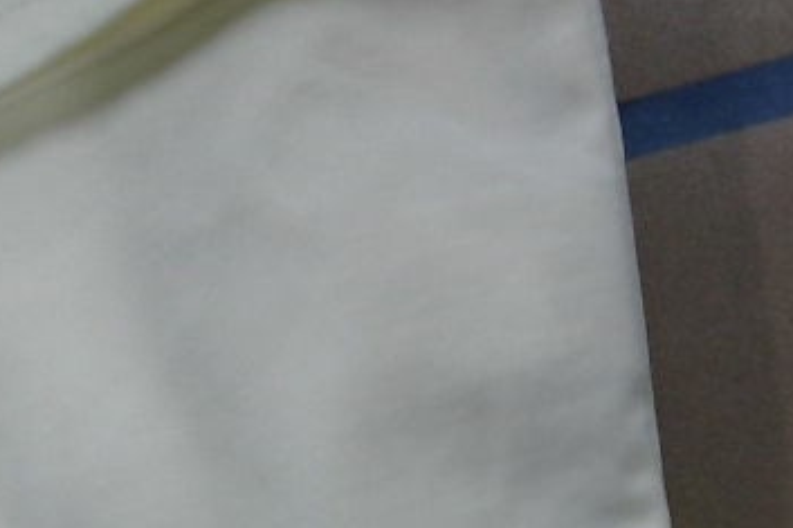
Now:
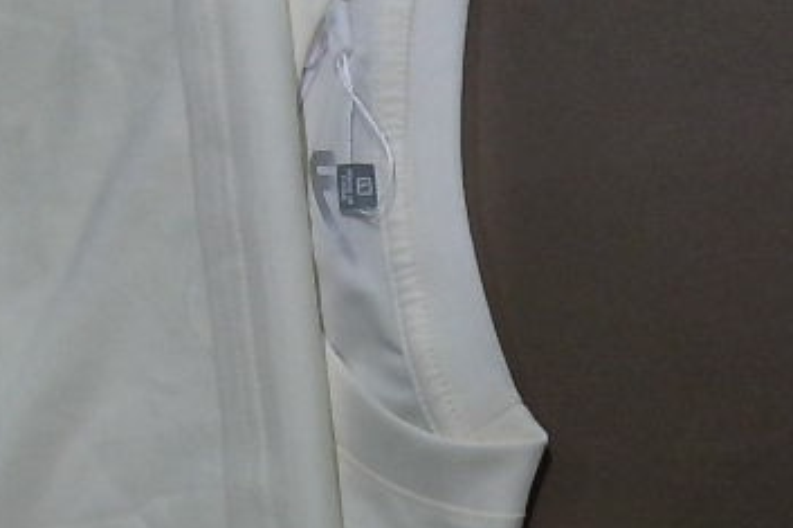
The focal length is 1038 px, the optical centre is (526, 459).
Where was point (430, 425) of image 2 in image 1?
out of view
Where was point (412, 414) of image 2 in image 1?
out of view
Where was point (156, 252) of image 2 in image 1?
out of view
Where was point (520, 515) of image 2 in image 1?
out of view
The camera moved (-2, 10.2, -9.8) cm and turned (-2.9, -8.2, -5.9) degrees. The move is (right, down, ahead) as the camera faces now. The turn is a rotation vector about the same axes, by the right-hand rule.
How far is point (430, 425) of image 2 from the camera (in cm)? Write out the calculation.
In image 1: out of view, so can't triangulate
Depth ≈ 30.4 cm
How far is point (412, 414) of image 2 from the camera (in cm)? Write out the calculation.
In image 1: out of view, so can't triangulate
Depth ≈ 30.7 cm
